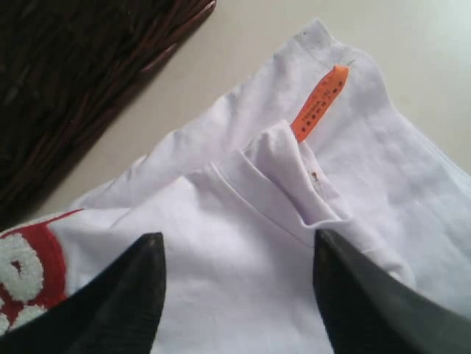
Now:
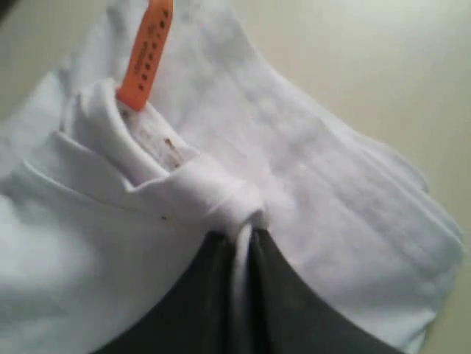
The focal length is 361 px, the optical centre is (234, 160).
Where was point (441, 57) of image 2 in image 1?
out of view
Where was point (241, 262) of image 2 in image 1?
moved
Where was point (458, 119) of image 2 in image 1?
out of view
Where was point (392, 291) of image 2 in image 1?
out of view
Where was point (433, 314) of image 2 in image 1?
out of view
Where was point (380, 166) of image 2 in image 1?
out of view
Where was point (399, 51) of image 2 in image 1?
out of view
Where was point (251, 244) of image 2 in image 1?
on the gripper
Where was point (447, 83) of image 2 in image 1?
out of view
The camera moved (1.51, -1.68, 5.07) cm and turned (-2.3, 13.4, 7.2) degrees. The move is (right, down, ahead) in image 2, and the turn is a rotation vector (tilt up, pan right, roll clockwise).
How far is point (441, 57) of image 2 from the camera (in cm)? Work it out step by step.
In image 1: out of view, so can't triangulate
Depth ≈ 21.6 cm
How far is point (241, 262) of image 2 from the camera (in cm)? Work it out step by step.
In image 1: it moved, so can't triangulate
Depth ≈ 9.7 cm
